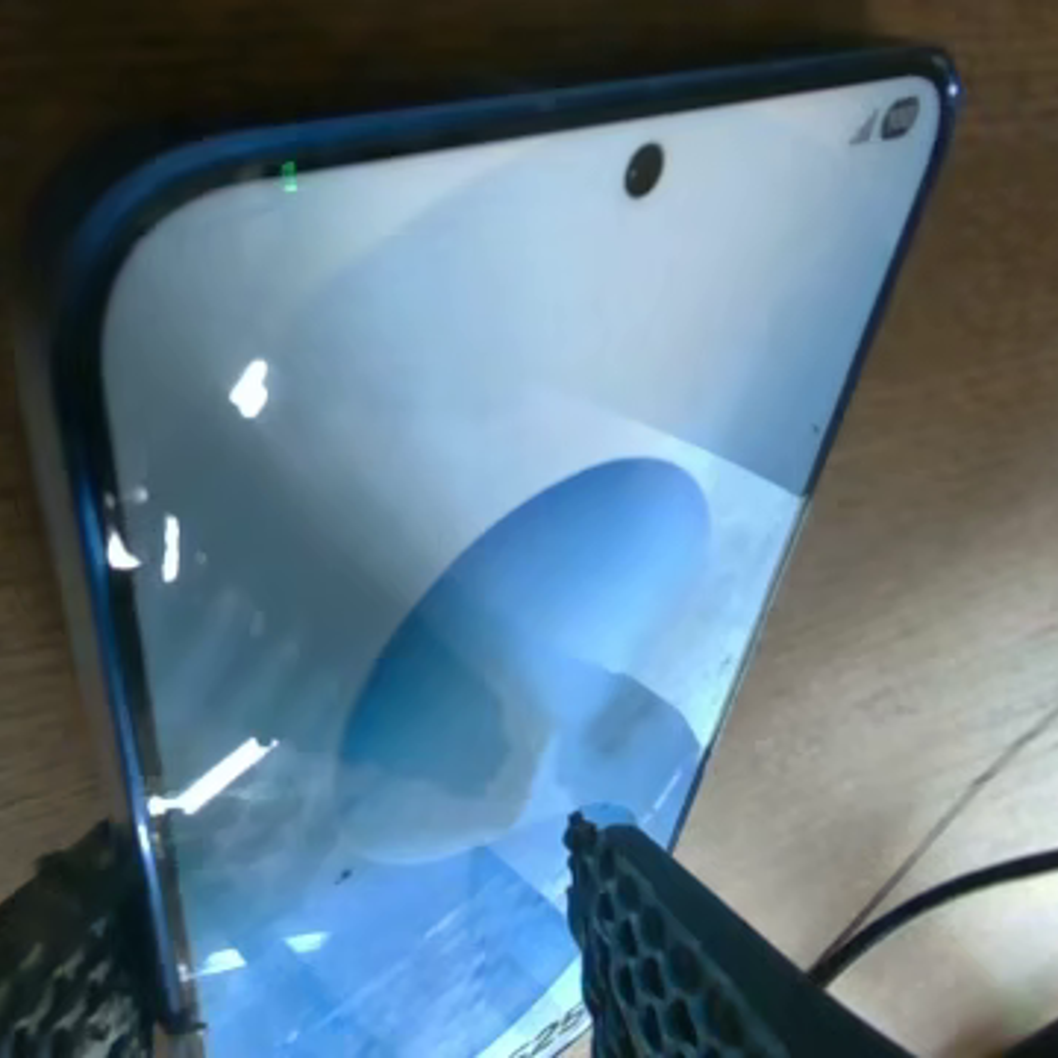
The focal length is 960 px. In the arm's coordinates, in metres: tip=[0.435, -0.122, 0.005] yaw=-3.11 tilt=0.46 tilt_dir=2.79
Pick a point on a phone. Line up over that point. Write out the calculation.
Phone: at (439, 351)
Going straight down, the gripper lands at: (359, 822)
Gap right in the image ≈ 0.007 m
Gap up in the image ≈ 0.053 m
Image right, in the arm's axes = (cos(yaw), sin(yaw)) = (cos(-3.11), sin(-3.11)) = (-1.000, -0.032)
Image up, in the arm's axes = (-sin(yaw), cos(yaw)) = (0.032, -1.000)
Move = gap right × image right + gap up × image up = 0.007 × (-1.000, -0.032) + 0.053 × (0.032, -1.000) = (-0.005, -0.053) m
New position = tip + move = (0.435, -0.122) + (-0.005, -0.053) = (0.430, -0.175) m
Length of the move = √((-0.005)² + (-0.053)²) = 0.053 m
Lined up already (within 0.02 m)? 0.053 ≥ 0.02, so no
